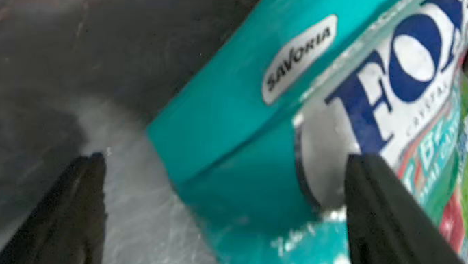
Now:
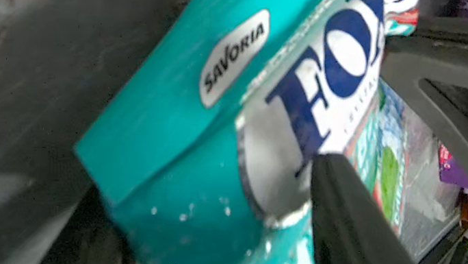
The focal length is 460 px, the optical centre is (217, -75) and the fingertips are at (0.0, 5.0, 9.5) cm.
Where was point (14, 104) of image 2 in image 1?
[94, 83]
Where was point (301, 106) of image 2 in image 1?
[362, 109]
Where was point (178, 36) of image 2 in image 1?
[244, 38]
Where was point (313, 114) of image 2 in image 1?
[375, 116]
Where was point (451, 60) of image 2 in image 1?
out of view
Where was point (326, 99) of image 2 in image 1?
[390, 103]
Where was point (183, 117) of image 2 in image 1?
[245, 111]
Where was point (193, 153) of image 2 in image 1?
[252, 144]
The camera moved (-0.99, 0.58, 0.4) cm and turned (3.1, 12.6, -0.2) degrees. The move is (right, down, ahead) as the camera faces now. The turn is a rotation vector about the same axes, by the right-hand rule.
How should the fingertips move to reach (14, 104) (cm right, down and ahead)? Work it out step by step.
In image 1: (94, 83)
Lens distortion: small
Corrected for the turn = (94, 83) rotated by (-3.1, -12.6, 0.2) degrees = (-28, 127)
Shift in x = -28 - 14 = -42 px
Pixels from centre = -28 - 217 = -245 px
Depth = (focal length * move right - pixels from centre * move ahead) / shift = (460 * (-0.99) - (-245) * 0.4) / (-42) = (-455.4 - (-98)) / (-42) = -357.4 / (-42) = 8.5 cm
Right of the camera ~ -3.8 cm
Down from the camera ~ 3.1 cm
Offset = (right, down, depth) - fingertips = (-3.8, 3.1, 8.5) - (0.0, 5.0, 9.5) = (-3.8, -1.9, -1.0) cm
Between the fingers? no
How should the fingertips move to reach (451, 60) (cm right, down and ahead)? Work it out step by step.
In image 1: out of view, so can't triangulate
Estimated depth ~ 15.1 cm
Right of the camera ~ 7.7 cm
Down from the camera ~ 4.1 cm
Offset = (right, down, depth) - fingertips = (7.7, 4.1, 15.1) - (0.0, 5.0, 9.5) = (7.7, -0.9, 5.6) cm
Between the fingers? no
